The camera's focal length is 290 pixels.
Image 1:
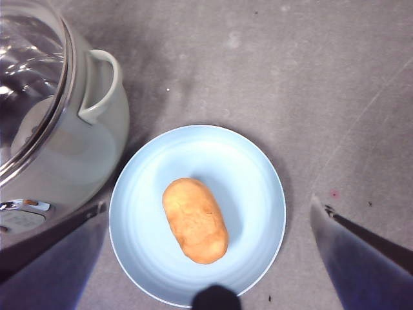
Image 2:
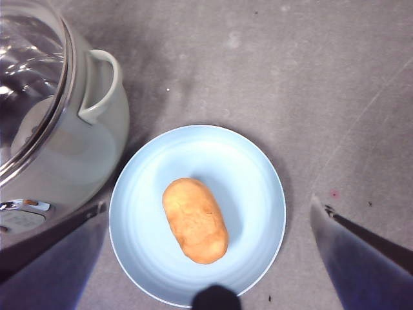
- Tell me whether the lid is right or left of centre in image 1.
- Left
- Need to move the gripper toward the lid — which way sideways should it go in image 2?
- Left
